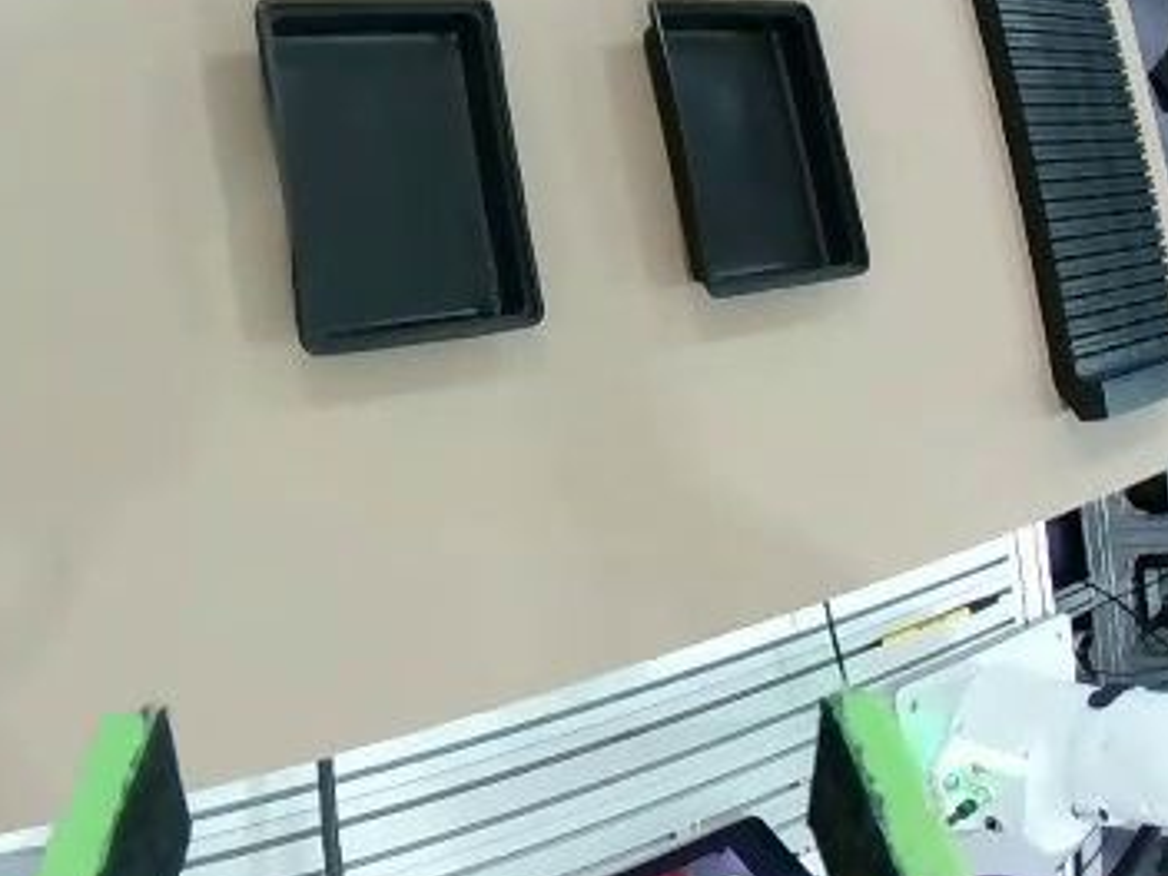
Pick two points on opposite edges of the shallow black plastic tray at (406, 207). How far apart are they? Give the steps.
Real span ≈ 12.7 cm
Edge pixels: (284, 178), (511, 148)
Span in the image = sqrt((511 - 284)^2 + (178 - 148)^2) = 229 px
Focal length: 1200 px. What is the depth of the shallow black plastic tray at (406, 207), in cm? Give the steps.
Depth = focal length * real span / span in the image = 1200 * 12.7 / 229 = 66.6 cm
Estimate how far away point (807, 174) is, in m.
0.788
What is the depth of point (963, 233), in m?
0.858
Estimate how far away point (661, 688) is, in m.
0.849
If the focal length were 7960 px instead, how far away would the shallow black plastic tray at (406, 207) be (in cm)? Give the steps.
Depth = focal length * real span / span in the image = 7960 * 12.7 / 229 = 441.4 cm
